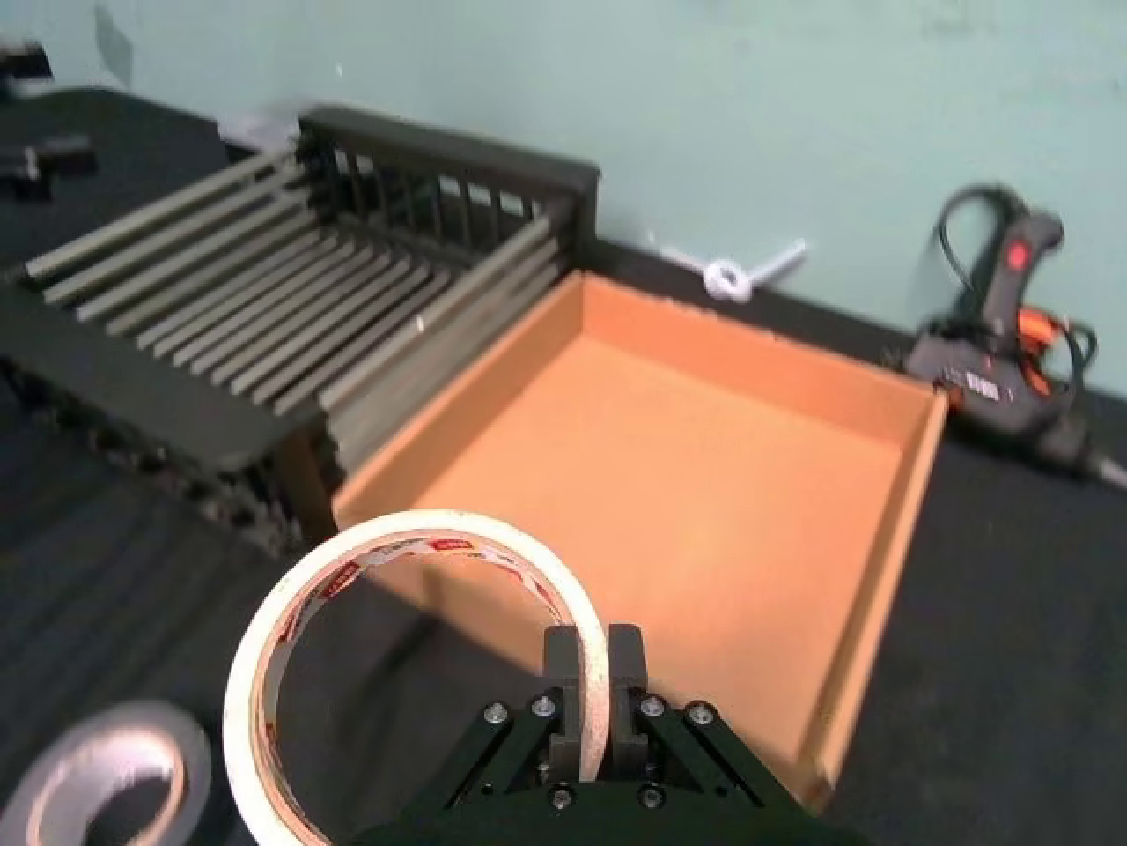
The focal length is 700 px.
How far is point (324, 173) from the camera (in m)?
0.466
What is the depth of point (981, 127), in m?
0.336
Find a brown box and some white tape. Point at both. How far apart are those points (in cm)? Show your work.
Brown box: at (670, 457), depth ≈ 34.3 cm
White tape: at (416, 663), depth ≈ 26.6 cm
Offset across the image ≈ 13.3 cm
Depth offset = 34.3 − 26.6 = 7.7 cm
Straight-line distance = √(offset across the image² + depth offset²) = √(13.3² + 7.7²) = 15.4 cm
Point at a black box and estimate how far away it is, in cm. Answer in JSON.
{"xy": [316, 302], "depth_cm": 43.1}
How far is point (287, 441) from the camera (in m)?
0.236
